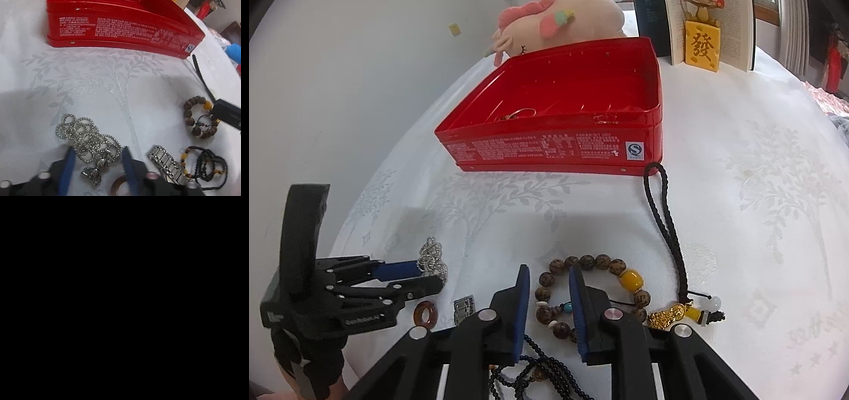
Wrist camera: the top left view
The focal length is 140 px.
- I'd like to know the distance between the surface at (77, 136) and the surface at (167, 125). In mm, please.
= 104
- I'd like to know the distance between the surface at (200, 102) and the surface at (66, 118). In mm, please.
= 196
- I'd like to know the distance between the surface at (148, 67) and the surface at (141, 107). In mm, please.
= 69
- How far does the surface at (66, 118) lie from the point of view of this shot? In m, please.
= 0.124
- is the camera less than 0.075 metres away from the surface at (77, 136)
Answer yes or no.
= no
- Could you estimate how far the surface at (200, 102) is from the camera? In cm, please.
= 19.5
